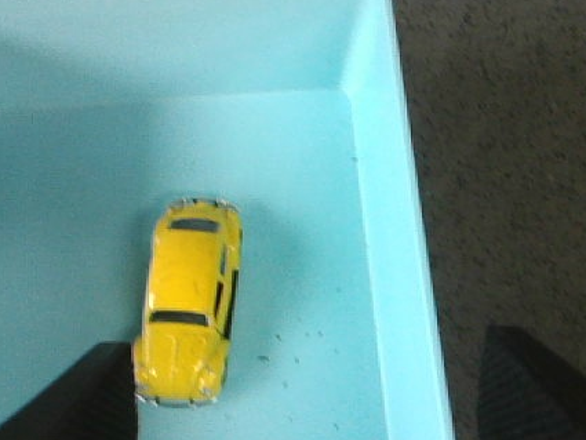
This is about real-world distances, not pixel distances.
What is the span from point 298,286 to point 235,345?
4.8 centimetres

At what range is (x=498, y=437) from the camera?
107 millimetres

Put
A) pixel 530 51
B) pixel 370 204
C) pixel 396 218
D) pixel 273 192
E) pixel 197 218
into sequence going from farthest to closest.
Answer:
1. pixel 530 51
2. pixel 273 192
3. pixel 370 204
4. pixel 197 218
5. pixel 396 218

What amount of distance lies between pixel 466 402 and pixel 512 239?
98mm

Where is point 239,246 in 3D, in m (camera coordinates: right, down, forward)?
(-0.028, 0.014, 0.360)

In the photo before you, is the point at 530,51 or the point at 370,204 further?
the point at 530,51

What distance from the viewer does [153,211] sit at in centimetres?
40.3

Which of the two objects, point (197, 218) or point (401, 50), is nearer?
point (197, 218)

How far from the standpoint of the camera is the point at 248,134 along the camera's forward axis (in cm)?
41.6

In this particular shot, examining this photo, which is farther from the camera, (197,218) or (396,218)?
(197,218)

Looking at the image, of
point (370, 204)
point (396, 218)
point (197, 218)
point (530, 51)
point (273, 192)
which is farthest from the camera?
point (530, 51)

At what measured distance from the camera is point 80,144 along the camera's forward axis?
16.49 inches

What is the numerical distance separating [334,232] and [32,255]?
173 millimetres

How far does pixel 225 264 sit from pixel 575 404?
0.882ft

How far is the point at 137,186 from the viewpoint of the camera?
16.09 inches

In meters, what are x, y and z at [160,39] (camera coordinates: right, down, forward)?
(-0.070, -0.096, 0.363)

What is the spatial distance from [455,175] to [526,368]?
32.2cm

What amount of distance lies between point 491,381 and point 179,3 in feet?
0.90

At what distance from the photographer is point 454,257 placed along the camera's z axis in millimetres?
390

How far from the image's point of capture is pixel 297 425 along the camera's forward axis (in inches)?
14.15

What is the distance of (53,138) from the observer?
42.1 cm

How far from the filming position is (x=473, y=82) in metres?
0.43

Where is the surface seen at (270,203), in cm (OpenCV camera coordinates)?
(-1.3, -1.0, 40.2)
